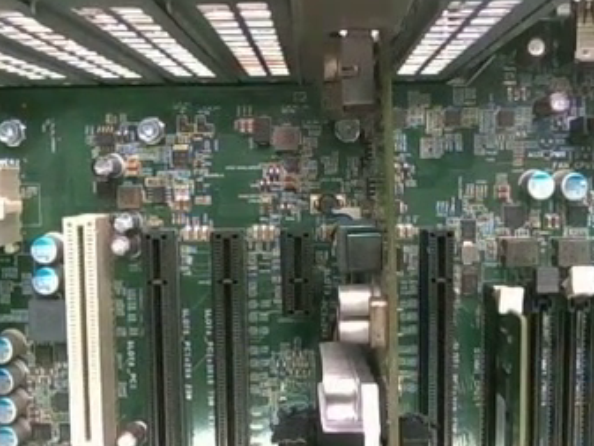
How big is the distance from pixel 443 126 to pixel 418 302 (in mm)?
53

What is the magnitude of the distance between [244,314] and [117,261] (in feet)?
0.135

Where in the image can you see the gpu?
(355, 399)

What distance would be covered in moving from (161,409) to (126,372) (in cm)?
1.6

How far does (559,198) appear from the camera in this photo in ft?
0.672

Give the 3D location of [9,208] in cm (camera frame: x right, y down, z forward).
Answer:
(-8.1, -0.4, 19.8)

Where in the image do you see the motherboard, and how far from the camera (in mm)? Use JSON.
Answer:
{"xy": [200, 161], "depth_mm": 209}

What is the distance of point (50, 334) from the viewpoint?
210mm

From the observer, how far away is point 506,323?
0.619 ft

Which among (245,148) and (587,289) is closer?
(587,289)

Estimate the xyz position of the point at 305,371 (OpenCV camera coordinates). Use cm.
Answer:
(0.3, 4.5, 21.2)

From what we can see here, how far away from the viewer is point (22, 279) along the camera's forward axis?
0.213 metres

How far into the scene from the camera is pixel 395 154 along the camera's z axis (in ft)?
0.678

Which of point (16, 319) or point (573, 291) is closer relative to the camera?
point (573, 291)

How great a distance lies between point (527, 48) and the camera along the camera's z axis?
0.199m

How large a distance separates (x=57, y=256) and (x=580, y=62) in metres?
0.160

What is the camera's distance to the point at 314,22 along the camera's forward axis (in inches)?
4.85

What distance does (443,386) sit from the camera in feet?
0.673

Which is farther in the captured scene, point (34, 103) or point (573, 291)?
point (34, 103)
